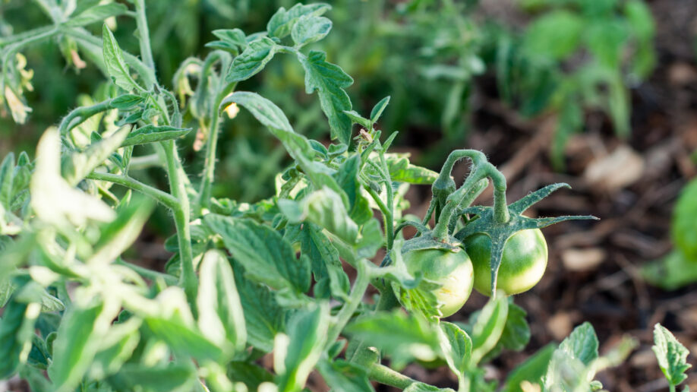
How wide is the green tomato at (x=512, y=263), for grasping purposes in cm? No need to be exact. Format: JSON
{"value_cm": 3}
